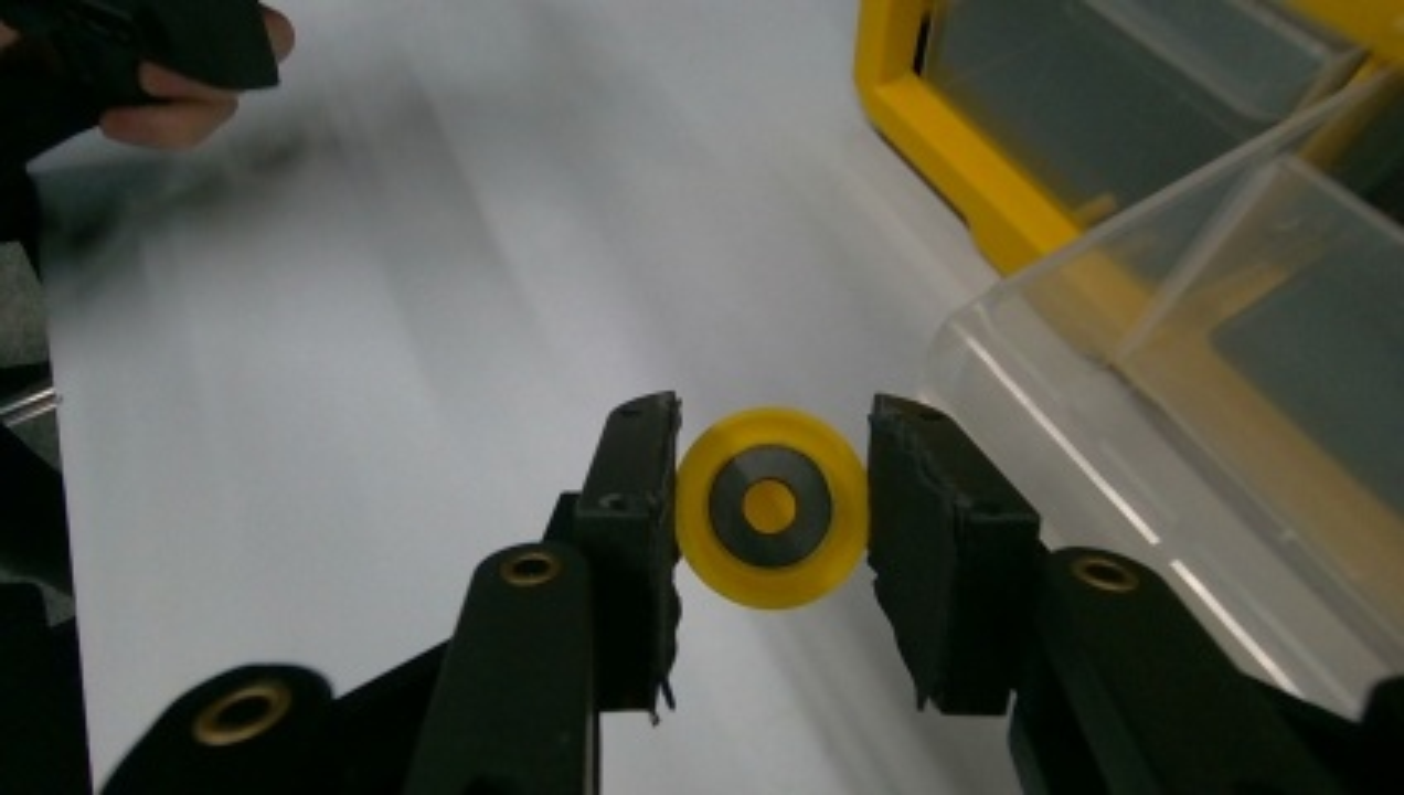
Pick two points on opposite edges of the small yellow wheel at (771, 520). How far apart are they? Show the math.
Physical size ~ 2.5 cm
Edge pixels: (771, 409), (771, 607)
Size in pixels = 607 - 409 = 198 px
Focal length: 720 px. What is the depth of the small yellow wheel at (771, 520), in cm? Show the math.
Depth = focal length * physical size / size in pixels = 720 * 2.5 / 198 = 9.1 cm
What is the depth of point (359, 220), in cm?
28.2
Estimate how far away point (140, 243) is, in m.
0.286
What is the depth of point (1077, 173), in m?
0.211
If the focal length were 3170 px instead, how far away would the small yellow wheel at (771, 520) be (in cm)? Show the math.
Depth = focal length * physical size / size in pixels = 3170 * 2.5 / 198 = 40.0 cm
